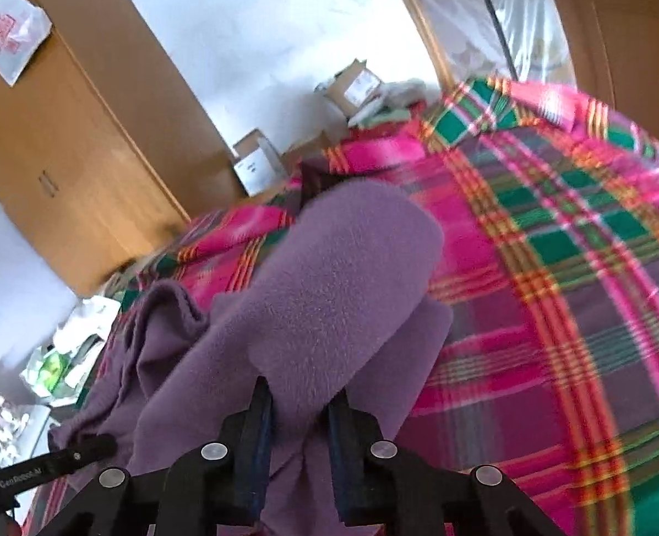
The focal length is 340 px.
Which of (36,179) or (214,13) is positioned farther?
(214,13)

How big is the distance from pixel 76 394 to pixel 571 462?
90.9 cm

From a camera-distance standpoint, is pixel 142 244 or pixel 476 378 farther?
pixel 142 244

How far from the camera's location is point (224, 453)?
2.83 inches

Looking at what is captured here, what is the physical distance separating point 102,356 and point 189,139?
1004 mm

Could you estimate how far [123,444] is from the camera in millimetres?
205

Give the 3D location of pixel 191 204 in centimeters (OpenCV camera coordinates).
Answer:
(-45.9, -22.2, 106.8)

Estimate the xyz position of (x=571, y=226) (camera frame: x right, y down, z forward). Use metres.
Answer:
(0.199, -0.038, 0.226)

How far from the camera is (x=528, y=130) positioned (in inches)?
14.33

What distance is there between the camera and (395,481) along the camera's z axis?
65mm

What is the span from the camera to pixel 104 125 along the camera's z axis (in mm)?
800

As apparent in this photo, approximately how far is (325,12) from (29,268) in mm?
1639

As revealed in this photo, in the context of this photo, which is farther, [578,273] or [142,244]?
[142,244]

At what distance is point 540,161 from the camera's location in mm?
307

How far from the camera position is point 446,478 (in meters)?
0.070

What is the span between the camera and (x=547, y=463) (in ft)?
0.401

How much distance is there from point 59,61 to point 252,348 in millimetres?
1151
